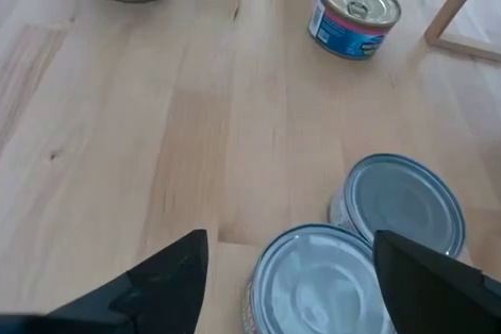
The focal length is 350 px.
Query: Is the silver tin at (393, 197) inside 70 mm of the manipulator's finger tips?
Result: no
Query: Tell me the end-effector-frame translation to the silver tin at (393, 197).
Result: right: 77 mm; down: 30 mm; forward: 118 mm
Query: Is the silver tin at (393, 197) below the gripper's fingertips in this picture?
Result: no
